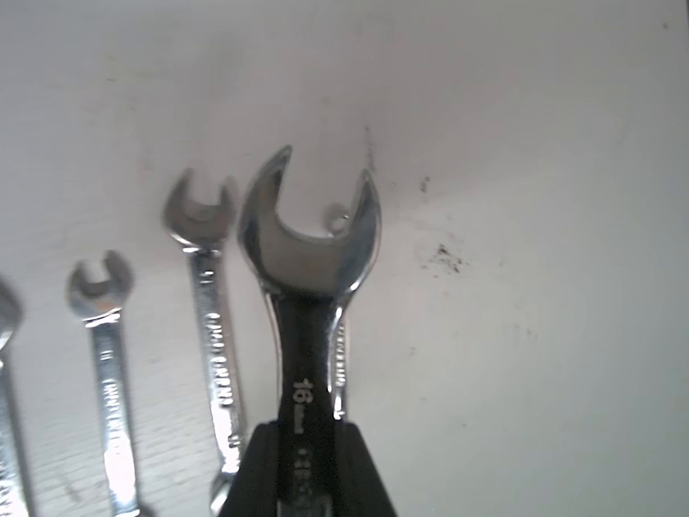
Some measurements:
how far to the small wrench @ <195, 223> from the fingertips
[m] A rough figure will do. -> 0.10
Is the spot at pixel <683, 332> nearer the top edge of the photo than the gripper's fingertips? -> yes
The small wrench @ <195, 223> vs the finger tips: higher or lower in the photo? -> higher
